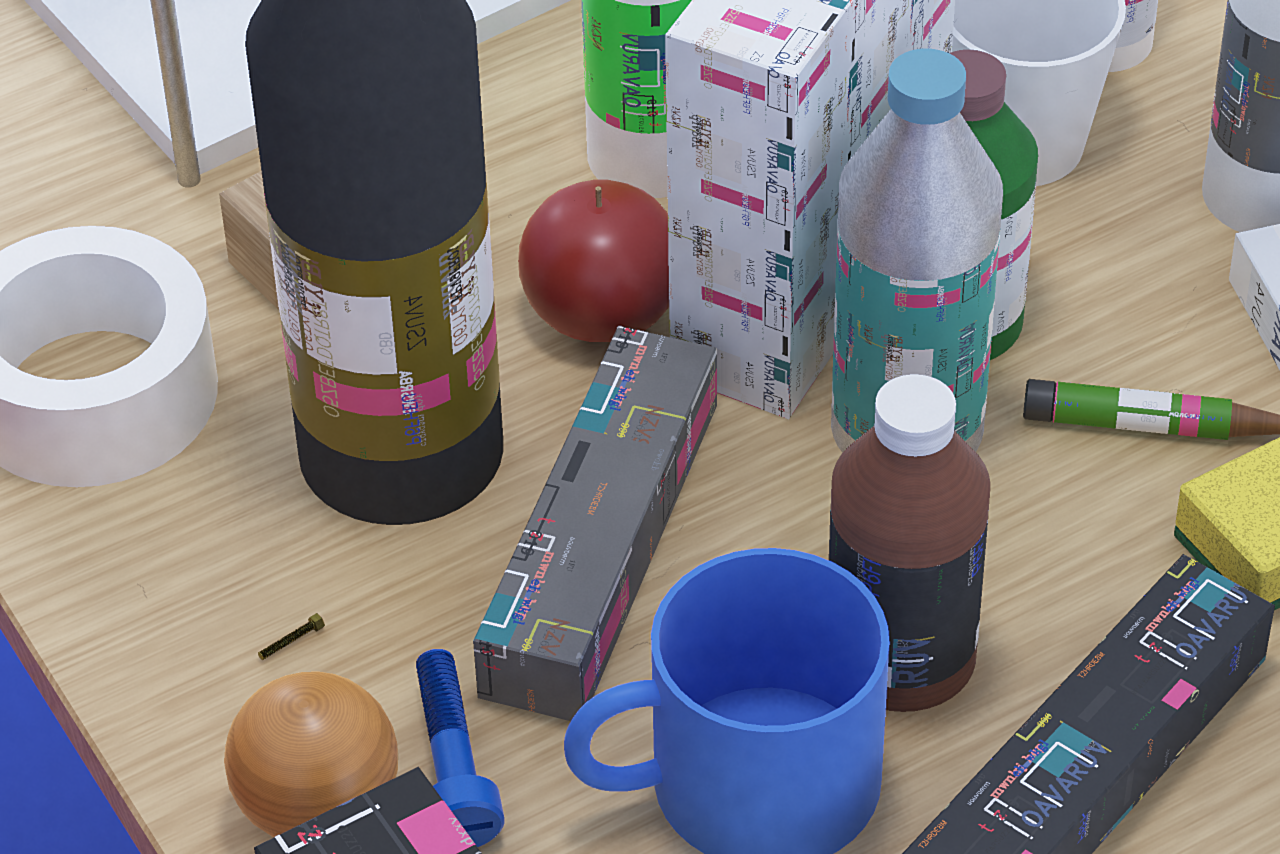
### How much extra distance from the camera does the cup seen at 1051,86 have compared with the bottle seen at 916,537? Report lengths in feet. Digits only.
0.7

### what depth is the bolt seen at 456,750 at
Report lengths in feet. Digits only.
4.5

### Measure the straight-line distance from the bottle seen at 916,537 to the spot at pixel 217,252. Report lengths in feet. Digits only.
1.4

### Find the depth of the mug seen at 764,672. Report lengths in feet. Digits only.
4.6

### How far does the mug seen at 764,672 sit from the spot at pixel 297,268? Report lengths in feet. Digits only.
0.8

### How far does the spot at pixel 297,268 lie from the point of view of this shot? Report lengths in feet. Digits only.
4.6

